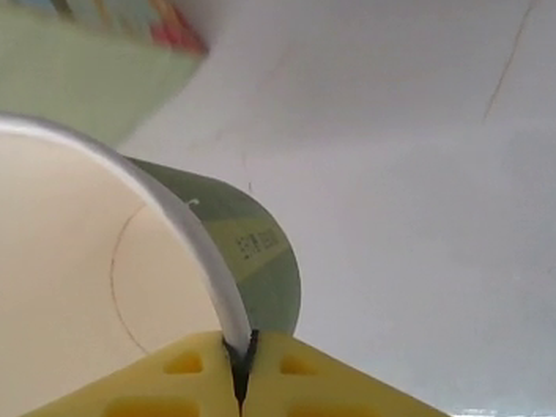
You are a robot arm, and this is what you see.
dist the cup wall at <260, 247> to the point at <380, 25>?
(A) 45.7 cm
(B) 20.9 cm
(B)
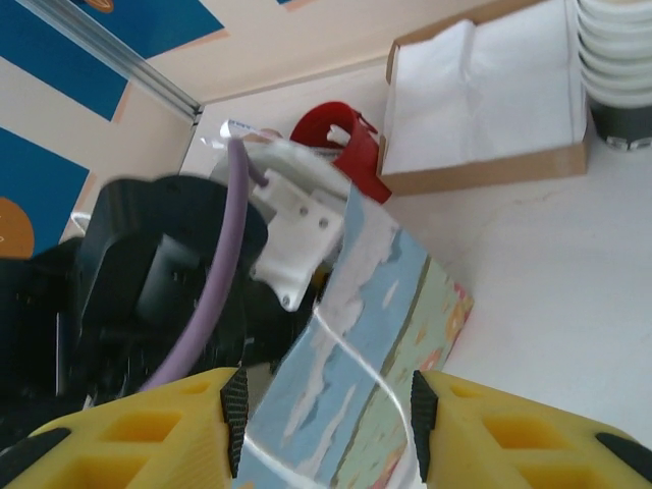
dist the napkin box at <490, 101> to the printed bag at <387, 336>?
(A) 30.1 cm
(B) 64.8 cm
(A)
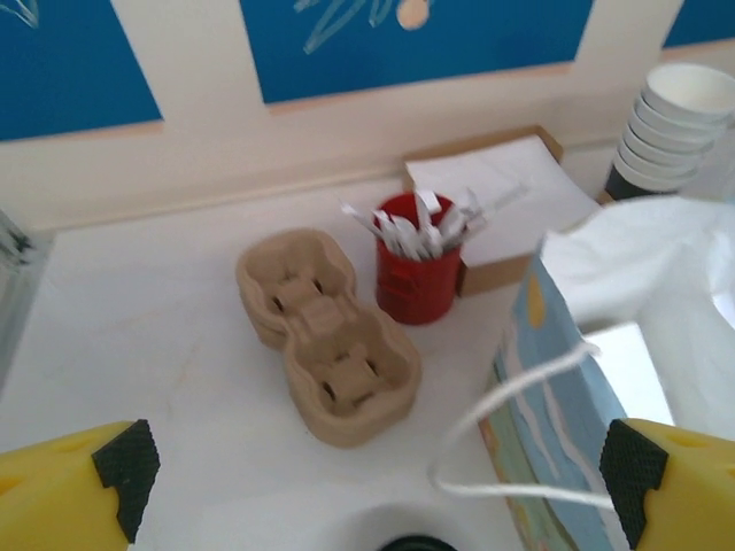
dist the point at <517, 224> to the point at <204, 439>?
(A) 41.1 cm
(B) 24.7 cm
(A)
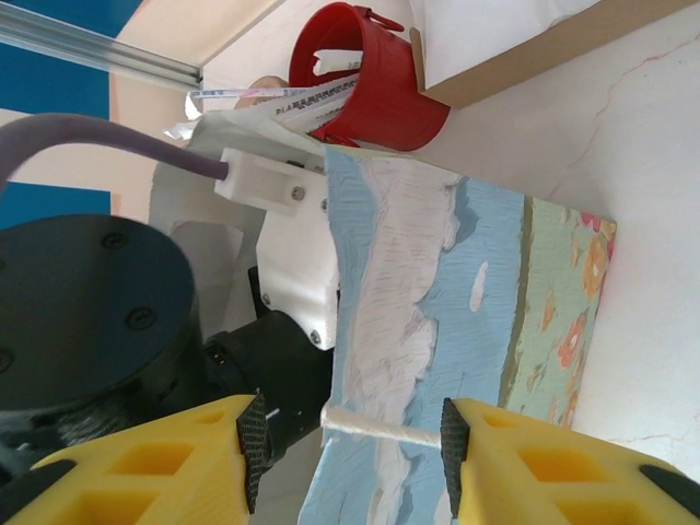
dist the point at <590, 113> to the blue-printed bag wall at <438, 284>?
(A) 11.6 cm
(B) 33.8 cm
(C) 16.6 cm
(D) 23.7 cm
(D)
